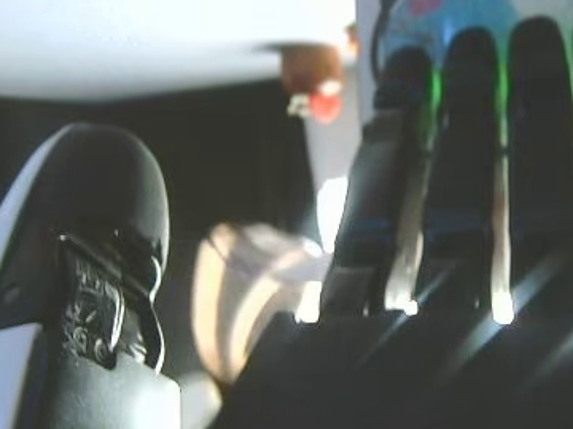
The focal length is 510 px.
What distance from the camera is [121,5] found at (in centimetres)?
36.5

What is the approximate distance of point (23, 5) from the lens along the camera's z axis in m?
0.375

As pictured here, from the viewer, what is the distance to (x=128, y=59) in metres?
0.555

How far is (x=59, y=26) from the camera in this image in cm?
42.4

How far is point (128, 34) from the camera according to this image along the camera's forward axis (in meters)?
0.446

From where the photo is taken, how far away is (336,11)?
0.361 metres

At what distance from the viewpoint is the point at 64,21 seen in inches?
16.21
